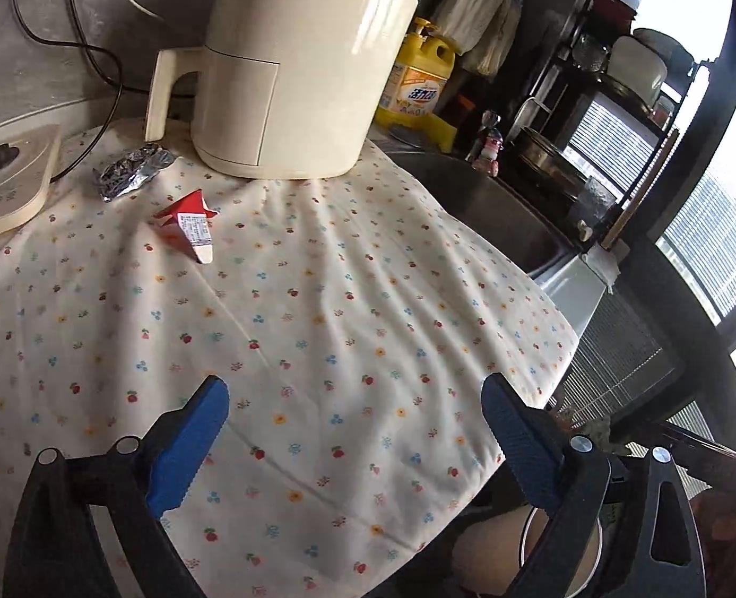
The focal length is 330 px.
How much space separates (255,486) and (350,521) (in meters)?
0.06

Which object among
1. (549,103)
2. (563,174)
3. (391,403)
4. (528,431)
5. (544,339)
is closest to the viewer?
(528,431)

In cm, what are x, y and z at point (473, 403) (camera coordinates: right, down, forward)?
(8.2, 8.1, 23.3)

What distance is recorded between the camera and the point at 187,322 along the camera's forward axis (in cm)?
19.5

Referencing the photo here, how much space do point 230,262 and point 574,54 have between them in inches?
31.28

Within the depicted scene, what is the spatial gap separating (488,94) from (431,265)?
1.953ft

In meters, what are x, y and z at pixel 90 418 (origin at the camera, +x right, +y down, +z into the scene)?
(-0.158, 0.072, 0.127)

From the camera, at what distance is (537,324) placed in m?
0.33

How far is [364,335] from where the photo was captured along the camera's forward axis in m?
0.24

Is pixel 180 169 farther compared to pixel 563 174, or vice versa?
pixel 563 174

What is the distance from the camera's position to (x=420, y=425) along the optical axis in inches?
8.17

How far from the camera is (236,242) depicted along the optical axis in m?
0.26

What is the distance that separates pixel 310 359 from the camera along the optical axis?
0.21 metres

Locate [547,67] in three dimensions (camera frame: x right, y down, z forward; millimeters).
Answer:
(429, -531, 529)

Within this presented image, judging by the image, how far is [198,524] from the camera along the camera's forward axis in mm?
121

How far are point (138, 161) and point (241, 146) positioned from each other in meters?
0.11

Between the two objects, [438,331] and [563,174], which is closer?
[438,331]

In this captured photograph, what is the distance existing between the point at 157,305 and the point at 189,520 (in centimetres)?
14.3

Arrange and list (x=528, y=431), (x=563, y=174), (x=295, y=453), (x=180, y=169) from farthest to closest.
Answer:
1. (x=563, y=174)
2. (x=180, y=169)
3. (x=295, y=453)
4. (x=528, y=431)

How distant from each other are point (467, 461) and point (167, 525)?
19.1cm

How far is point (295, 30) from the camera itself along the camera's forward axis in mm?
204

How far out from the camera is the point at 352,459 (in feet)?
0.58

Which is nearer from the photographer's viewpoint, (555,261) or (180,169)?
(180,169)
